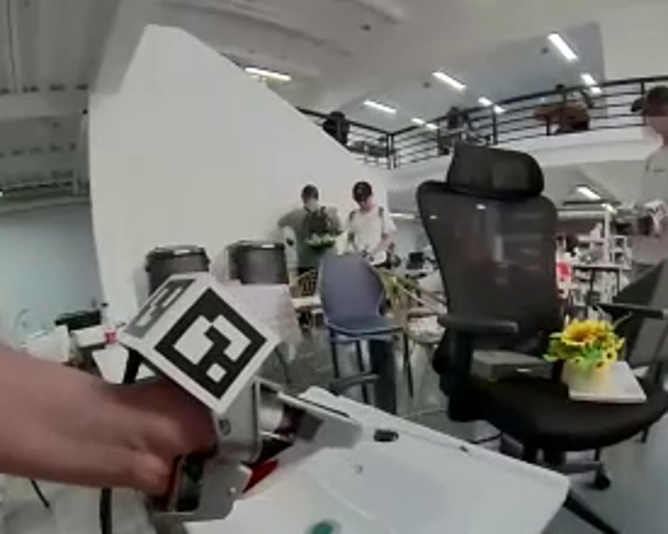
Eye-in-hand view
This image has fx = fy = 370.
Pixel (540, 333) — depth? 1.054 meters
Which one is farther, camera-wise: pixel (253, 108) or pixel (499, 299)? Pixel (253, 108)
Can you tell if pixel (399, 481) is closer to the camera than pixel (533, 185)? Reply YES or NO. YES
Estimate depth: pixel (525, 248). 1.126 meters
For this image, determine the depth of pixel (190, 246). 3.653 meters
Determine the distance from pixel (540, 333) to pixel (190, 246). 3.340 meters
